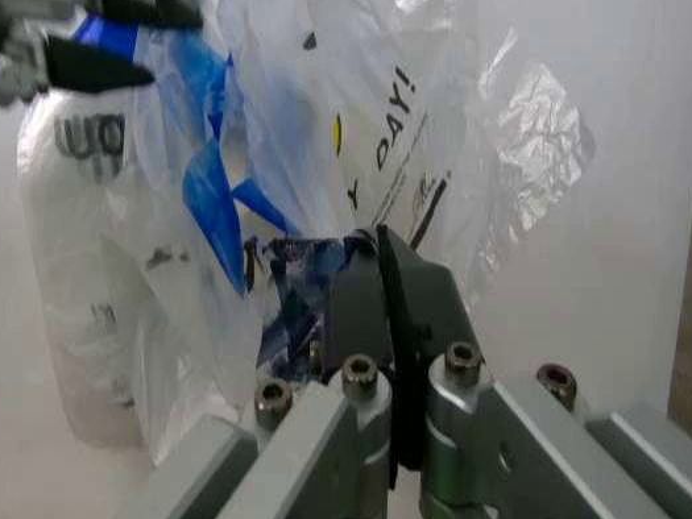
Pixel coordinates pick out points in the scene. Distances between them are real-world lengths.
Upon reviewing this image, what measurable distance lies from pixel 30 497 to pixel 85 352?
0.258 meters

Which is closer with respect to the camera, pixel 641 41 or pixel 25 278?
pixel 641 41

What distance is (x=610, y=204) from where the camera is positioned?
443 mm

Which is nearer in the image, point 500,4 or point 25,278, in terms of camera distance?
point 500,4

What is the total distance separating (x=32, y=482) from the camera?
1.840 feet

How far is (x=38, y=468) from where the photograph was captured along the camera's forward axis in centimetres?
55.4

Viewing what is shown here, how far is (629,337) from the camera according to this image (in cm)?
47.8

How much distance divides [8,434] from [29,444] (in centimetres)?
2.9

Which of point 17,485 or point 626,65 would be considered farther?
point 17,485

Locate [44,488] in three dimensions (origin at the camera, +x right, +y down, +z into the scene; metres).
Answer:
(-0.408, 0.232, 0.561)

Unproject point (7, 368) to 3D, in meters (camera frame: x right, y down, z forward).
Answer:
(-0.426, 0.103, 0.520)

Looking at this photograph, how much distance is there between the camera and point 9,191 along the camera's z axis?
46.5 centimetres

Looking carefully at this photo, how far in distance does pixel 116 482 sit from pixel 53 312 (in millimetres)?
213

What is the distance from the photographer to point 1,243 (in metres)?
0.480

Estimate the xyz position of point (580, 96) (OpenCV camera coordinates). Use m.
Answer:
(0.229, -0.119, 0.419)

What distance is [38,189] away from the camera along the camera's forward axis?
406mm

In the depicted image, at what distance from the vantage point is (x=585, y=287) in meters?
0.466

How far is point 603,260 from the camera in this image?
45.8 centimetres

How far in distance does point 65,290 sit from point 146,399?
0.120 m

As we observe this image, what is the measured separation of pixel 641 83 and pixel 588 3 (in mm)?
80

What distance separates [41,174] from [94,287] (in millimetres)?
97
